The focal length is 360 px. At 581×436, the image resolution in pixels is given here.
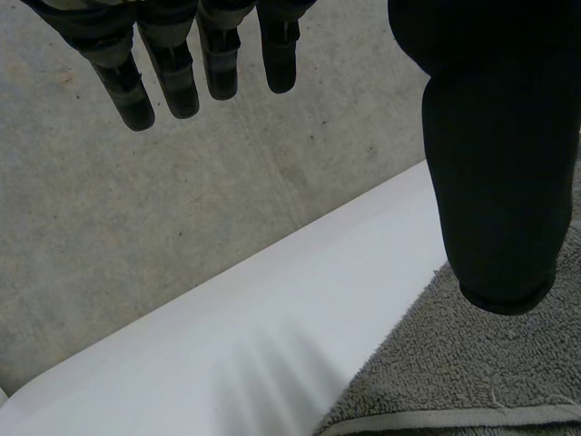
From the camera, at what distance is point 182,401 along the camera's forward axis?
330 millimetres

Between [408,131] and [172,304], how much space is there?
0.596 metres

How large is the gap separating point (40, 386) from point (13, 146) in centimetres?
37.2

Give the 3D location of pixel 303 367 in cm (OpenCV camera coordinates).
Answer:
(1.0, 12.2, 29.6)

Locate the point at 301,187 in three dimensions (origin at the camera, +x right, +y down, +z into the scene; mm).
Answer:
(21, -66, 709)

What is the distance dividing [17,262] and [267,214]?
42.0 centimetres

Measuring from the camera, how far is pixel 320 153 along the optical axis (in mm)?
715

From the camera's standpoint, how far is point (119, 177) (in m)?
0.603

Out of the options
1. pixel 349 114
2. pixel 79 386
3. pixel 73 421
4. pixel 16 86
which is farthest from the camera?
pixel 349 114

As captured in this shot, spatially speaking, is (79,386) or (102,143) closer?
(79,386)

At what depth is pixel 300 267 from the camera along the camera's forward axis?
0.513m

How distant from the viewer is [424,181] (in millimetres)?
640

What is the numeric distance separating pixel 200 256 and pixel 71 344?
259 millimetres

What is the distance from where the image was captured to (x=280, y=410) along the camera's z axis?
0.263 meters

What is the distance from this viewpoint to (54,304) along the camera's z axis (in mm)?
589

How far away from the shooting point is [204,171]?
647mm

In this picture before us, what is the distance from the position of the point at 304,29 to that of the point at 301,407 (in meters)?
0.658

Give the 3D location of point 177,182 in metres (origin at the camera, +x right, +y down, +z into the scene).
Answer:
(-0.202, -0.069, 0.633)

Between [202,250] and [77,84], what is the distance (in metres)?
0.341

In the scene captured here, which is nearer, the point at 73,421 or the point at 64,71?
the point at 73,421

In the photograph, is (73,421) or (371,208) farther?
(371,208)

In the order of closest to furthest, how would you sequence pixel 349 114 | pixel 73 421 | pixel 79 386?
pixel 73 421 → pixel 79 386 → pixel 349 114

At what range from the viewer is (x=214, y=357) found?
1.245ft
